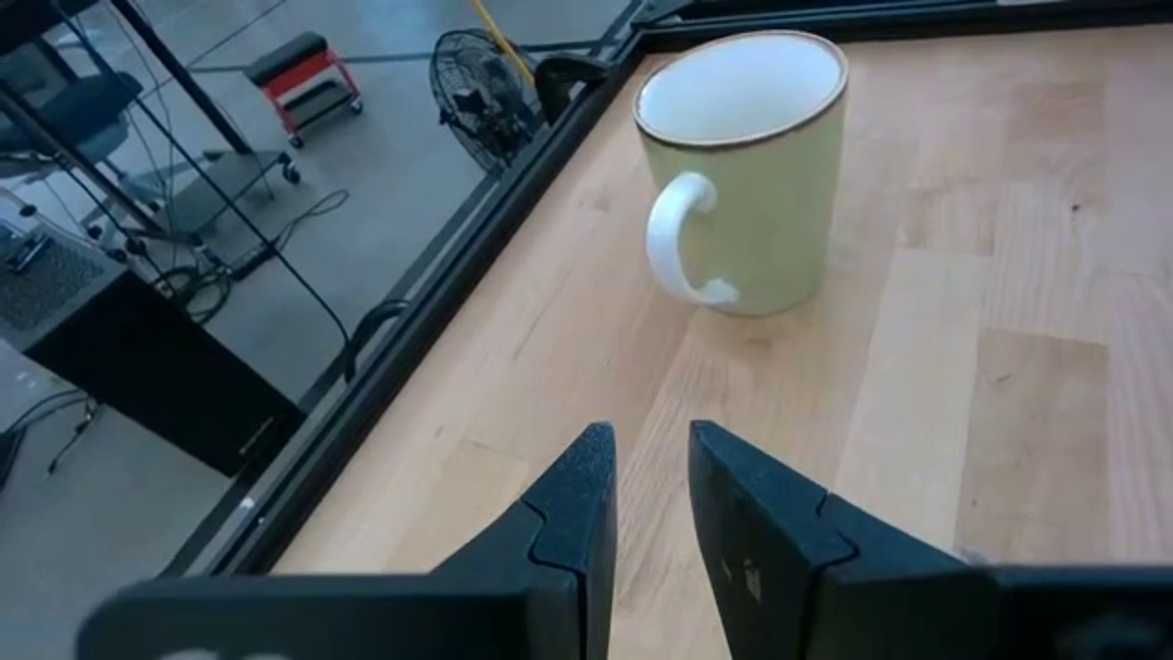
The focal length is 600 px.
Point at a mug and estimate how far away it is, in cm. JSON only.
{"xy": [745, 165], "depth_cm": 24.5}
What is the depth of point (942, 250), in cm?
32.0
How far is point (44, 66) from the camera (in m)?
2.322
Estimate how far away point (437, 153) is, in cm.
238.8
